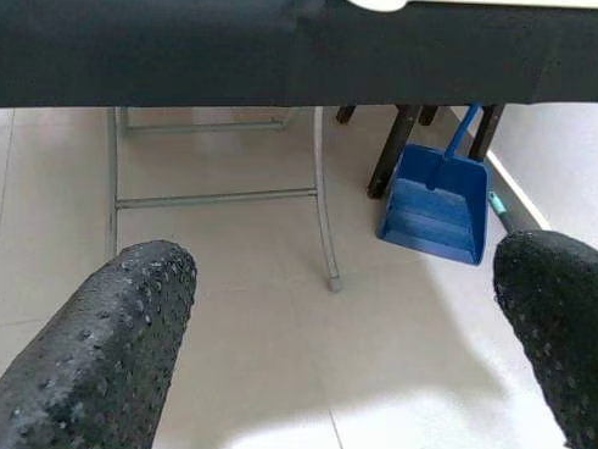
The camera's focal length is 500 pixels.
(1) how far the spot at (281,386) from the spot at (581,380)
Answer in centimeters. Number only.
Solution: 80.5
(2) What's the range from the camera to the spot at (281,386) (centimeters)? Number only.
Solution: 83.6
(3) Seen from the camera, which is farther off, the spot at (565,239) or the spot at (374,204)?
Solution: spot at (374,204)
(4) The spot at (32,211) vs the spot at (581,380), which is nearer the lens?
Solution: spot at (581,380)
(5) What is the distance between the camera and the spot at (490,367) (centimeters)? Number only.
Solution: 91.3
